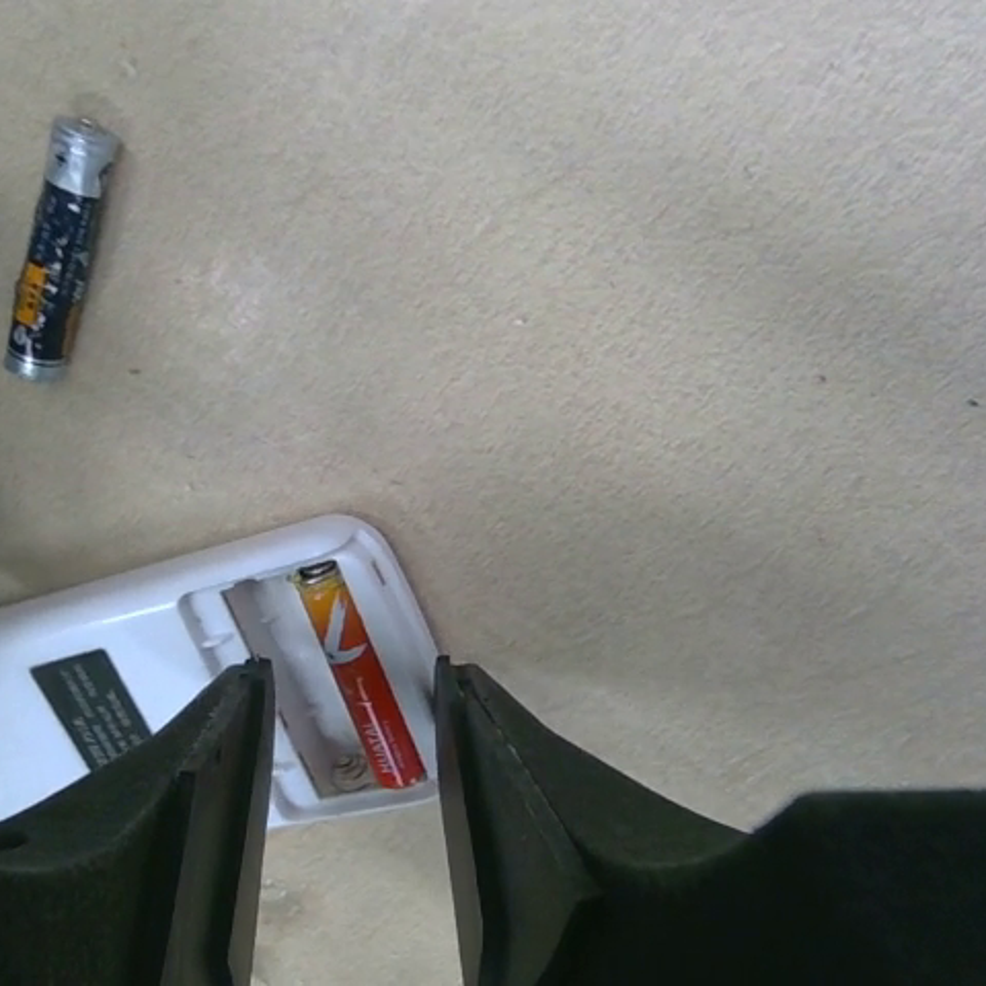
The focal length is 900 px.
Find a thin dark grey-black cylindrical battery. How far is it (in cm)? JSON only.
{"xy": [85, 148], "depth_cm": 13.1}
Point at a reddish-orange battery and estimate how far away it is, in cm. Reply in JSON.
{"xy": [327, 600], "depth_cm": 15.1}
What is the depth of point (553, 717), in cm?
16.0
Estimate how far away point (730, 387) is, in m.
0.13
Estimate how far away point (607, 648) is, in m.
0.15
